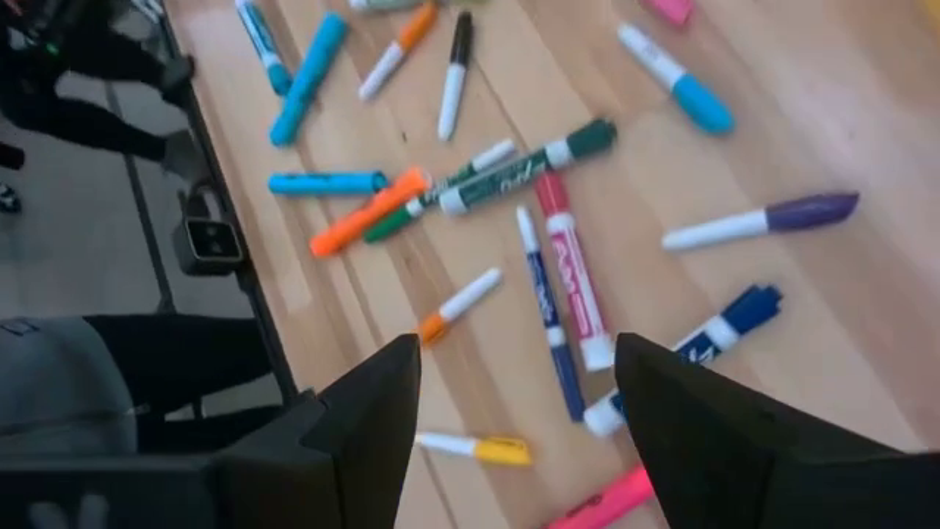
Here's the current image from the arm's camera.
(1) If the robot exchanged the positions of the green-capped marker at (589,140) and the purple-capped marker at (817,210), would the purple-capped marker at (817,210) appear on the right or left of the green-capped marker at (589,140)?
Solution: left
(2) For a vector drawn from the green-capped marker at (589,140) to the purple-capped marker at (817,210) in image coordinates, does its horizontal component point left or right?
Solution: right
